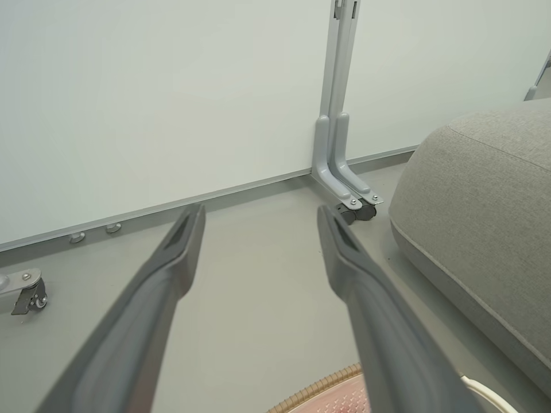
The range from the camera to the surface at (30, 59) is 0.413 metres.
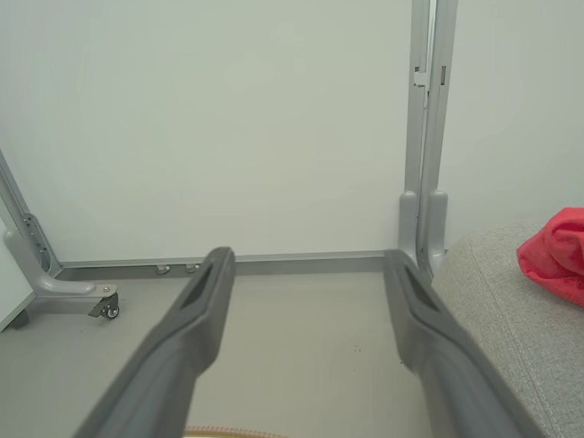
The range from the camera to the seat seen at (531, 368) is 0.317 metres.
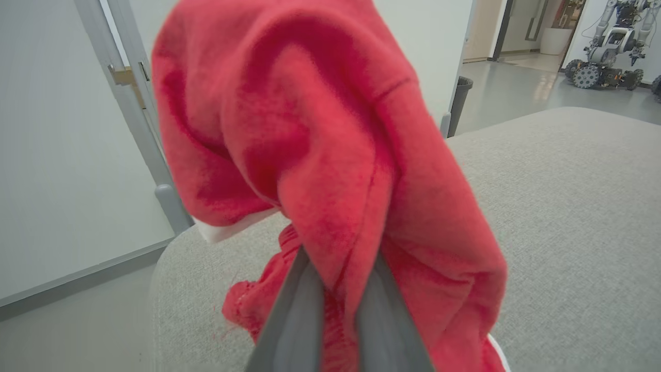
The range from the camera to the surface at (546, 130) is 0.496 metres.
